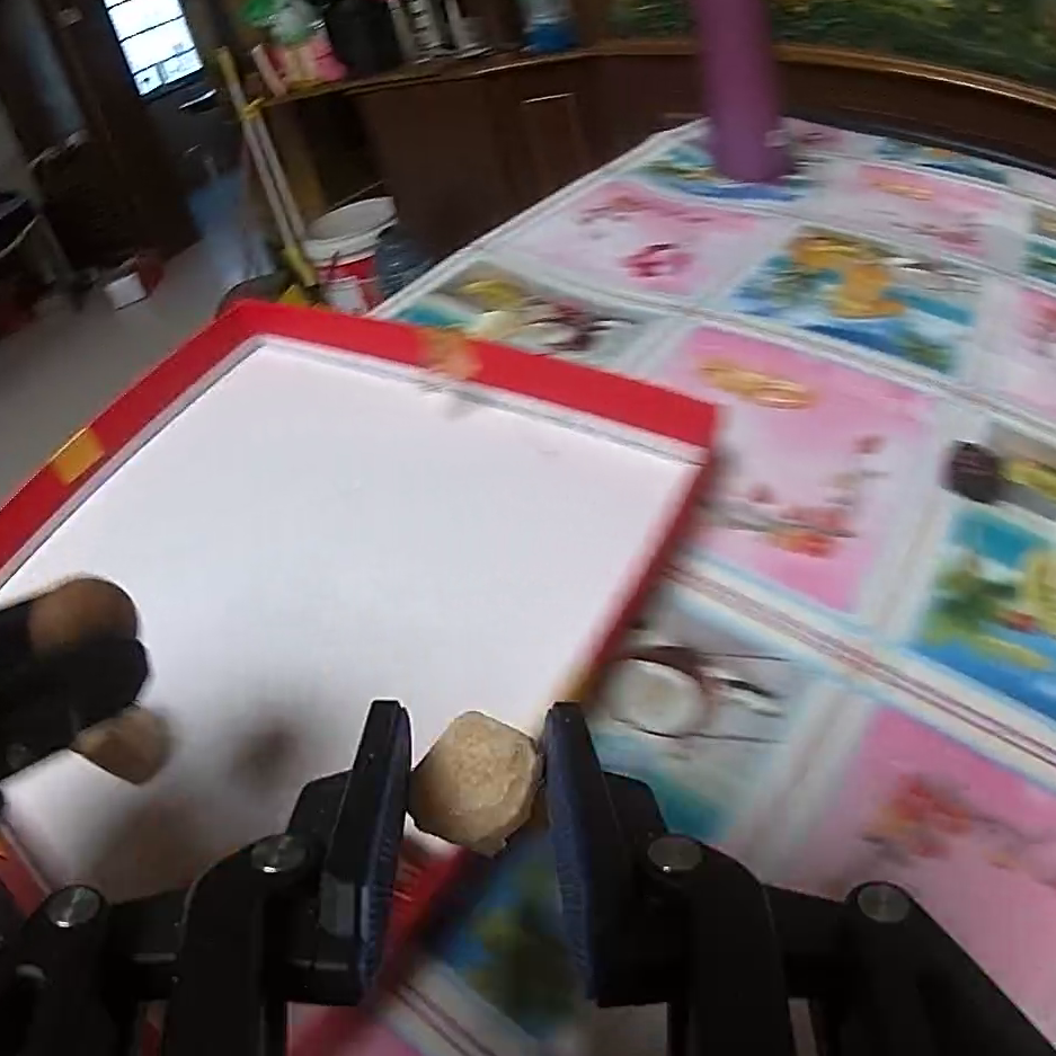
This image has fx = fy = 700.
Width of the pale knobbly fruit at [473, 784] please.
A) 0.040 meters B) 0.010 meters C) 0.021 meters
C) 0.021 meters
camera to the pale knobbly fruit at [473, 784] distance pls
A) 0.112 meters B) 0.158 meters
A) 0.112 meters
